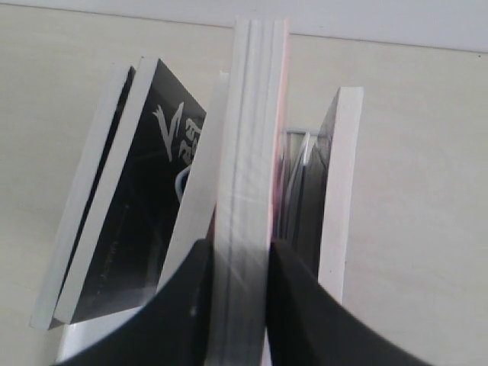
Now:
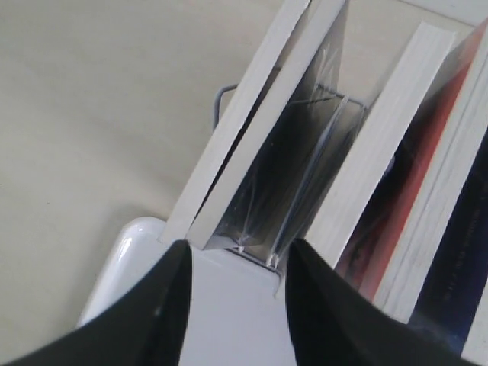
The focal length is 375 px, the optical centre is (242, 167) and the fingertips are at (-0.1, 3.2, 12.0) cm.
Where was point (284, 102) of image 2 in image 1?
[117, 179]
